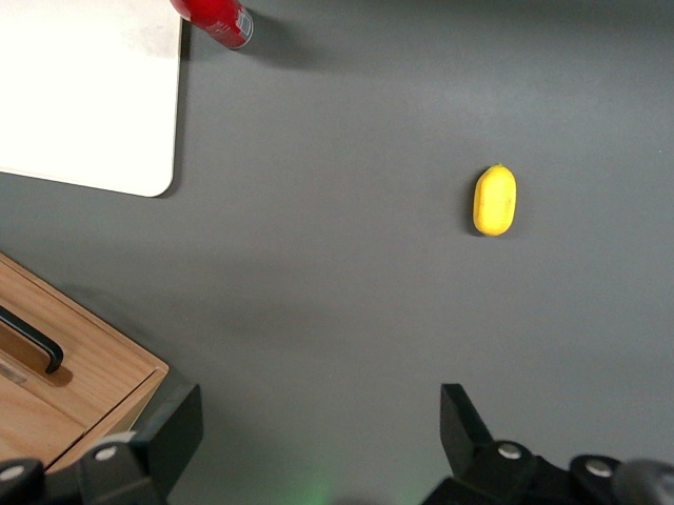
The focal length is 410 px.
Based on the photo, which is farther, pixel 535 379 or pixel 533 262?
pixel 535 379

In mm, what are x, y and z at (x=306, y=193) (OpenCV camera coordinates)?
(-46, -79, 533)

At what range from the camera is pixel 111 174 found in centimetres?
54.3

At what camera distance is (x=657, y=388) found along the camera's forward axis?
56.0 cm

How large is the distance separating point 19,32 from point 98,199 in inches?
8.84

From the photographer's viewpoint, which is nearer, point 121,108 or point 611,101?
point 611,101

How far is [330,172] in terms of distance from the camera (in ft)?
1.724

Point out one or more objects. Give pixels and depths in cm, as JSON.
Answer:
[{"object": "bottle", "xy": [214, 20], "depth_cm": 40.9}, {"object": "tray", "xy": [85, 95], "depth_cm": 52.4}]

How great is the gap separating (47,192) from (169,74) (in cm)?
24.1

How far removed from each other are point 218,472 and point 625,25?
82.6 centimetres

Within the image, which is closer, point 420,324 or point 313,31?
point 313,31

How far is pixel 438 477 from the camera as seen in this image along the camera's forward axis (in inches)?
24.22

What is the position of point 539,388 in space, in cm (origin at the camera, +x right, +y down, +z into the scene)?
(28.1, 19.3, 57.2)

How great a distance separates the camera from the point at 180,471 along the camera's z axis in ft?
0.395

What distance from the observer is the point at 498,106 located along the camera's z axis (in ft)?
1.620

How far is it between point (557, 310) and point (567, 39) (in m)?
0.339

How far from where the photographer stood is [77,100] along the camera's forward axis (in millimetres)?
526

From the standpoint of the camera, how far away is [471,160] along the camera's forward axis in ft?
1.672
